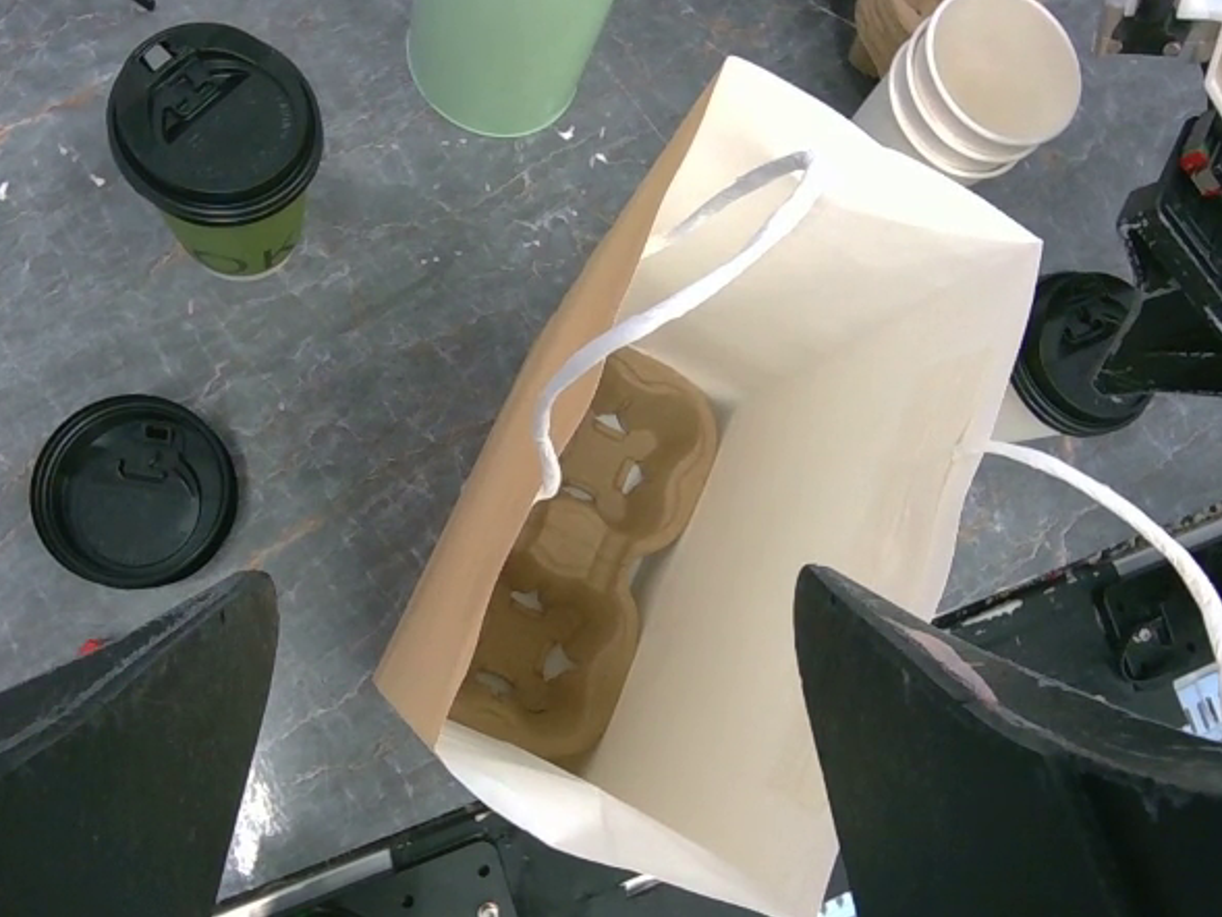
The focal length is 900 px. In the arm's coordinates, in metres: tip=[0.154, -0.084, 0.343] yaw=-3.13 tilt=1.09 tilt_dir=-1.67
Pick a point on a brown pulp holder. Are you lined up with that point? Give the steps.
Brown pulp holder: at (544, 681)
Where the gripper would land if lowered straight down: (404, 634)
Offset right in the picture ≈ 0.072 m
Offset up in the picture ≈ -0.025 m
Picture right, in the arm's axes = (cos(yaw), sin(yaw)) = (cos(-3.13), sin(-3.13)) = (-1.000, -0.012)
Picture up, in the arm's axes = (-sin(yaw), cos(yaw)) = (0.012, -1.000)
Move = offset right · picture right + offset up · picture up = 0.072 · (-1.000, -0.012) + (-0.025) · (0.012, -1.000) = (-0.072, 0.024) m
Target = tip + move = (0.154, -0.084) + (-0.072, 0.024) = (0.082, -0.060) m
Distance to move = √((-0.072)² + 0.024²) = 0.076 m
Lined up (within 0.02 m)? 0.076 ≥ 0.02, so no
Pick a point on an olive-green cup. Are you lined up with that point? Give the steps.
Olive-green cup: at (214, 115)
Where the gripper would land if lowered straight down: (404, 634)
Offset right in the picture ≈ -0.093 m
Offset up in the picture ≈ 0.215 m
Picture right, in the arm's axes = (cos(yaw), sin(yaw)) = (cos(-3.13), sin(-3.13)) = (-1.000, -0.012)
Picture up, in the arm's axes = (-sin(yaw), cos(yaw)) = (0.012, -1.000)
Move = offset right · picture right + offset up · picture up = -0.093 · (-1.000, -0.012) + 0.215 · (0.012, -1.000) = (0.096, -0.214) m
Target = tip + move = (0.154, -0.084) + (0.096, -0.214) = (0.250, -0.298) m
Distance to move = √(0.096² + (-0.214)²) = 0.235 m
Lined up (within 0.02 m)? 0.235 ≥ 0.02, so no
